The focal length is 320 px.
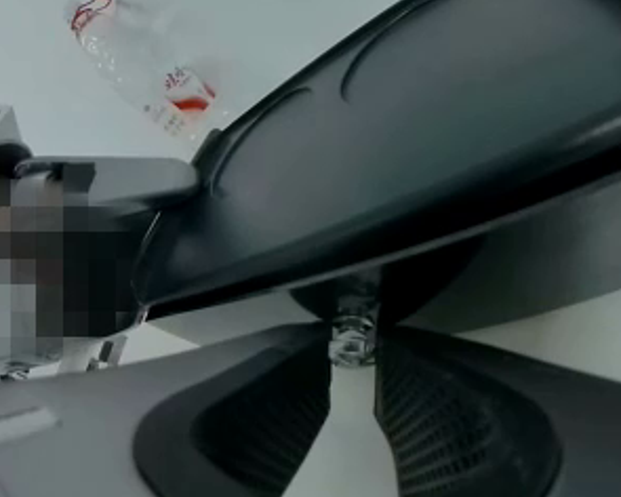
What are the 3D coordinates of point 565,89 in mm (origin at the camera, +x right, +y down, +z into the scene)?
(65, -38, 59)

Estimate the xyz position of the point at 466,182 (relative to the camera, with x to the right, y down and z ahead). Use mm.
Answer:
(40, -16, 74)

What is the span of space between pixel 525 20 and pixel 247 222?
13.2 centimetres

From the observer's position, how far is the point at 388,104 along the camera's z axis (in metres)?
0.105

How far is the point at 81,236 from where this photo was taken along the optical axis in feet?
0.505

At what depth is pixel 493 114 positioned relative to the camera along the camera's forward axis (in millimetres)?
74

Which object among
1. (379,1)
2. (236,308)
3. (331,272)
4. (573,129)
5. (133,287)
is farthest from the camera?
(379,1)

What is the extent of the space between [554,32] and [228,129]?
21.1 centimetres

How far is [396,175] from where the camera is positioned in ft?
0.299

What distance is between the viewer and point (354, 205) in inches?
3.84

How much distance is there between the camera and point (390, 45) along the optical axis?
0.120 meters

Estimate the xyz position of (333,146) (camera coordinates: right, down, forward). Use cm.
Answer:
(0.8, -3.8, 11.6)

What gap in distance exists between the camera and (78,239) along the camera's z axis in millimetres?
153

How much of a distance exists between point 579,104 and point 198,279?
0.148 m

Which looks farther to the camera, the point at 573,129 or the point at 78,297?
the point at 78,297

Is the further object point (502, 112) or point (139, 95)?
point (139, 95)

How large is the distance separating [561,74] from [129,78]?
0.460 m

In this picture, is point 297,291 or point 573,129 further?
point 297,291

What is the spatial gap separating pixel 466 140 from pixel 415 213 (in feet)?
0.084

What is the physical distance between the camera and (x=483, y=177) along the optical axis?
0.071m

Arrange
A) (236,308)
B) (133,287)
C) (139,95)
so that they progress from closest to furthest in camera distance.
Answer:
(236,308) < (133,287) < (139,95)

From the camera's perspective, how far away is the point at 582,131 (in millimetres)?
53

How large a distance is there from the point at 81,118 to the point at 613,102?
72.3cm
